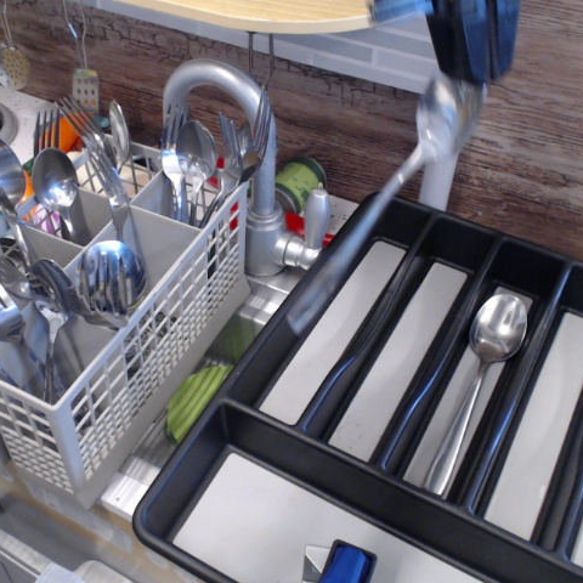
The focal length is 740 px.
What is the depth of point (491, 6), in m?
0.339
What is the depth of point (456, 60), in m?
0.351
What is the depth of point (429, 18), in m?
0.344
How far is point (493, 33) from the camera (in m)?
0.344
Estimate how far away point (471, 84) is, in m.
0.346
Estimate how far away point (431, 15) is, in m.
0.341
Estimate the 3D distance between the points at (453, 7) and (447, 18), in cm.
0.6
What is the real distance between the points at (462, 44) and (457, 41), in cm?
0.2
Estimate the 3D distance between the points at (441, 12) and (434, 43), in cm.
2.1
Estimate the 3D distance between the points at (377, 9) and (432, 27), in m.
0.040
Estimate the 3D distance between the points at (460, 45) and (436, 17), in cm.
1.8
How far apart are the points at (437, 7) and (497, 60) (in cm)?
4.0
